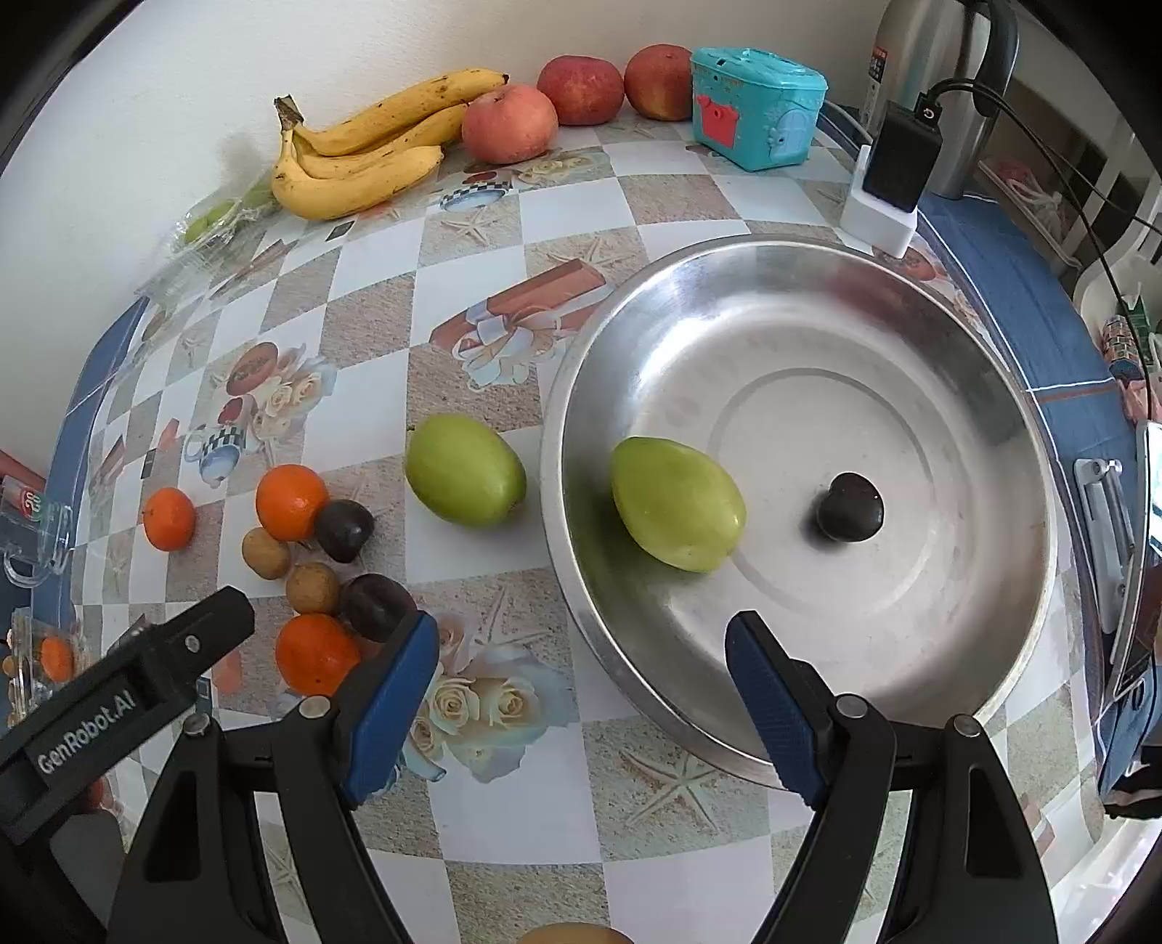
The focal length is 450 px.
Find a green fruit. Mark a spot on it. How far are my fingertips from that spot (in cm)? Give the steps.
Where the fingertips would meet: at (582, 622), depth ≈ 12.9 cm
Green fruit: at (465, 469), depth ≈ 14.8 cm
Ahead = object depth − fingertip depth = 14.8 − 12.9 = 1.9 cm
Right of the fingertips ≈ -4.0 cm
Down from the fingertips ≈ -4.7 cm
Distance = √(ahead² + right² + down²) = √(1.9² + (-4.0)² + (-4.7)²) = 6.5 cm
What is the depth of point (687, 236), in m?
0.21
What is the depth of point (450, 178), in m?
0.27
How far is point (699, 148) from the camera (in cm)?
24.9
